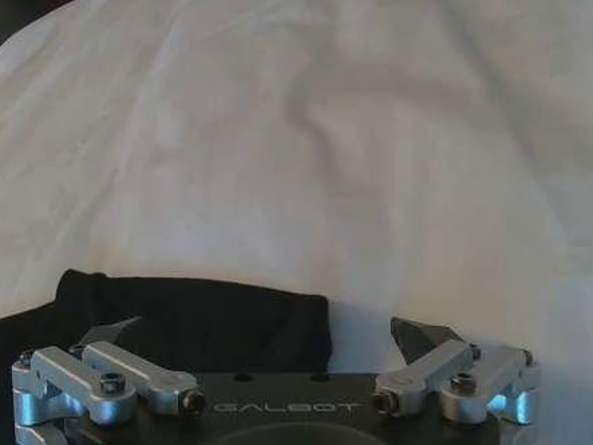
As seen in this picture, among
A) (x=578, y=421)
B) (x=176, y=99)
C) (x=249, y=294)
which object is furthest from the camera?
(x=176, y=99)

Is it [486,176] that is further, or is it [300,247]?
[300,247]

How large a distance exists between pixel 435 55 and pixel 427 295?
0.513ft

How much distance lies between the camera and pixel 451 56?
296 mm

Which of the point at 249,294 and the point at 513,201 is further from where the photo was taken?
the point at 249,294

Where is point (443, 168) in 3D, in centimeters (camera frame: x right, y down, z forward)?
(6.7, -2.5, 24.6)

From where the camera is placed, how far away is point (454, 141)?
253 mm

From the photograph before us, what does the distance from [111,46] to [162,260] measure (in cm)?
47.2

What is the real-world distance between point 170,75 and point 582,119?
33.8 centimetres

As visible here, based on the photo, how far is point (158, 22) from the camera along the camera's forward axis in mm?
629

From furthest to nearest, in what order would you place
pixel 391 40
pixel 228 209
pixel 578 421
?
pixel 391 40 > pixel 228 209 > pixel 578 421

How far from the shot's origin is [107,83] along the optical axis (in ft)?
1.837

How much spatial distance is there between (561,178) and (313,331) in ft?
0.373

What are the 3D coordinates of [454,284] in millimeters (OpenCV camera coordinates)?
(60, 24, 209)

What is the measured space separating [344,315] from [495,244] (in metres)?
0.066

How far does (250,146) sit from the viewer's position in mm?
327

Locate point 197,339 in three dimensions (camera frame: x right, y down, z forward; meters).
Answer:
(-0.048, 0.056, 0.249)

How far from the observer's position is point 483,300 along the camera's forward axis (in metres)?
0.199

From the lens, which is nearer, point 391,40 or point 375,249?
point 375,249

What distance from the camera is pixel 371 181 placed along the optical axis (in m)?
0.263

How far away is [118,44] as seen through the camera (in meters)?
0.650

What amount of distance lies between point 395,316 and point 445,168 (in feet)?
0.249

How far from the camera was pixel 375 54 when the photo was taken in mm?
333
